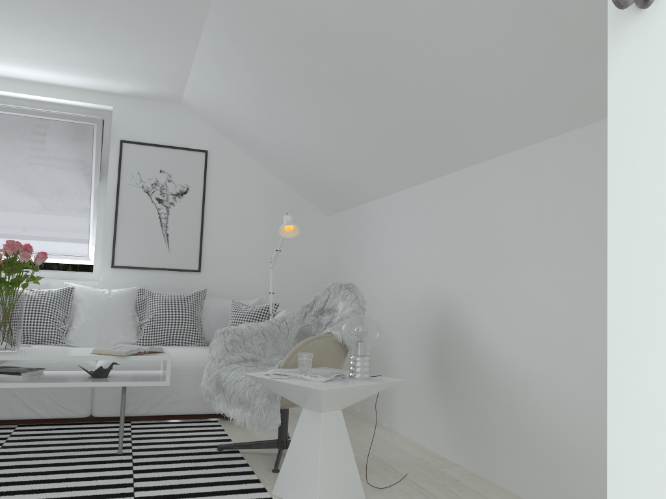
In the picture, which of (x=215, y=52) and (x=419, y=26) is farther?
(x=215, y=52)

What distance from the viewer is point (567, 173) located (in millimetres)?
2474

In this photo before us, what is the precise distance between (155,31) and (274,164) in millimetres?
1631

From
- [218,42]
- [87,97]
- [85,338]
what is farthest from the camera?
[87,97]

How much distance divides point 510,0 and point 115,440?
118 inches

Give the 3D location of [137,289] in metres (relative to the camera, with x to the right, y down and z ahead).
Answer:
(-1.52, 0.31, 4.49)

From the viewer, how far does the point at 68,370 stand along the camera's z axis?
142 inches

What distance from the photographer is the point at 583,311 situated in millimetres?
2335

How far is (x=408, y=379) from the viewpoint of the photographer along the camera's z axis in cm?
370

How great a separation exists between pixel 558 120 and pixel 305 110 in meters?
1.75

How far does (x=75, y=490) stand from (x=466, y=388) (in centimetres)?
194

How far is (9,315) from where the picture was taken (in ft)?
10.0

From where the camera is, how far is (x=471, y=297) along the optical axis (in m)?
3.09

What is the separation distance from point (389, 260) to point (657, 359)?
12.1 feet

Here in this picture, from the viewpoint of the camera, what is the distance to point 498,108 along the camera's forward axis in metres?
2.61

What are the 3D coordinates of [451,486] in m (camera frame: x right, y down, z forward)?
(0.56, 1.12, 2.73)

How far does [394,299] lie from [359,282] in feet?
2.16

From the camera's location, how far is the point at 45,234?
16.3 ft

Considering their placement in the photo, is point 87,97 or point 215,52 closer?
point 215,52

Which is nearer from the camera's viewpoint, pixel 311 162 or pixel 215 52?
pixel 215 52

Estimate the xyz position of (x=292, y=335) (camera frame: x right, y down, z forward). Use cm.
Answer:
(-25, 52, 349)

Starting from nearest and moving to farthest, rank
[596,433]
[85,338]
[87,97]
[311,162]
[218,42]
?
[596,433], [218,42], [85,338], [311,162], [87,97]

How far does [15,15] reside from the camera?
347 centimetres
